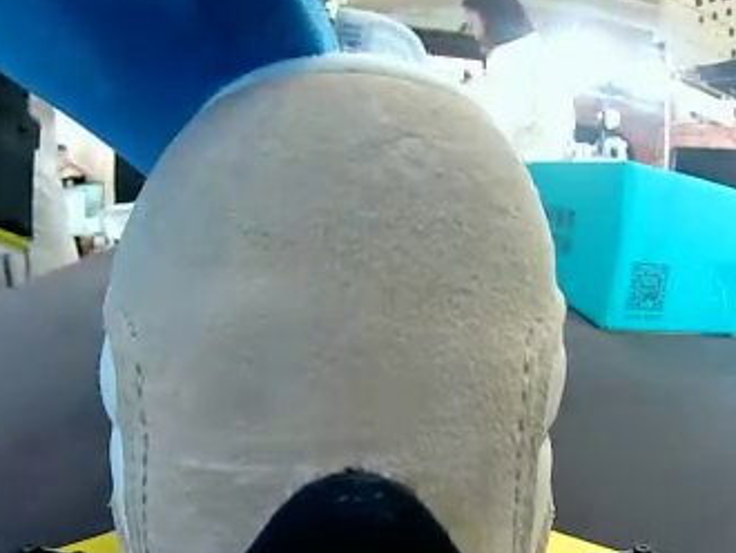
- From the surface at [255, 197], how far is the surface at [76, 277]?
- About 57.8 centimetres apart.
- distance camera the surface at [76, 277]
- 52.0 centimetres or so.
- For this image, determine the depth of the surface at [436, 460].
- The surface at [436, 460] sits about 5.9 centimetres away.
- In three-dimensional space, how far apart are the surface at [563, 30] and the surface at [284, 166]?
- It comes to 644.9 centimetres.
- What's the depth to the surface at [563, 30]?
- About 506.4 centimetres from the camera.
